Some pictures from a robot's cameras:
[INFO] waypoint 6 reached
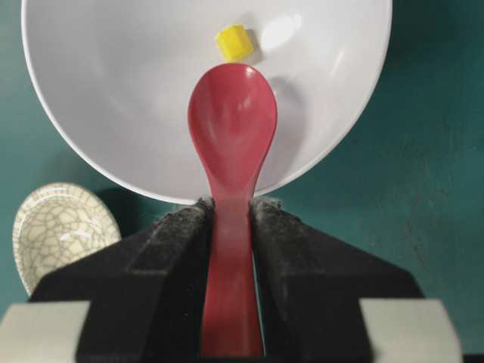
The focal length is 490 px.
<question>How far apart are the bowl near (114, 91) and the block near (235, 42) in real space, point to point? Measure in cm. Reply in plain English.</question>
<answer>Straight line: 7 centimeters.</answer>
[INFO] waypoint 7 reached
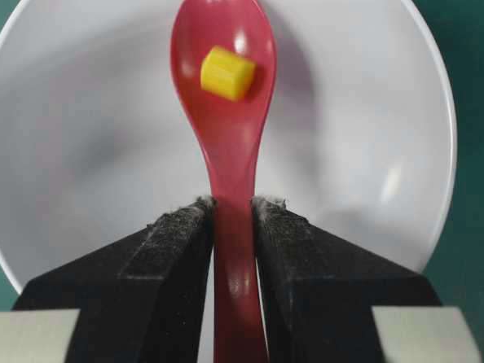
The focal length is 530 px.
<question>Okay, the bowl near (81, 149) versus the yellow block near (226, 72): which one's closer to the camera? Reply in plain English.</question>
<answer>The yellow block is closer.</answer>
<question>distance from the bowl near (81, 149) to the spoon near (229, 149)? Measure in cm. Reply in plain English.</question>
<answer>Estimated: 7 centimeters.</answer>
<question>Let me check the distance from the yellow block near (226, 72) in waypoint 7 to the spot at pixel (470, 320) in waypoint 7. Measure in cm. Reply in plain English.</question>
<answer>About 15 centimeters, straight-line.</answer>
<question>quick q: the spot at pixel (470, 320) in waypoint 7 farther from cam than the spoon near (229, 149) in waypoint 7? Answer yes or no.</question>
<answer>Yes.</answer>
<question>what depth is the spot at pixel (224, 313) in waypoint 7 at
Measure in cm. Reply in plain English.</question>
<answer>15 centimeters.</answer>
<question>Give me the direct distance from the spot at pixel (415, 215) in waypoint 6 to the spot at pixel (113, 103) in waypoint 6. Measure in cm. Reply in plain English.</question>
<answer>roughly 17 centimeters</answer>
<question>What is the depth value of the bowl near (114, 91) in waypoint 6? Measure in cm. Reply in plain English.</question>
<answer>Maybe 25 centimeters.</answer>
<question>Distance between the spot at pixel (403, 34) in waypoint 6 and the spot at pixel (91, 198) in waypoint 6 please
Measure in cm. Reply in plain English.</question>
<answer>It's about 19 centimeters.</answer>
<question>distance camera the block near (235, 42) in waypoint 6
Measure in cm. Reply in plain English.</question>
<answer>I'd say 24 centimeters.</answer>
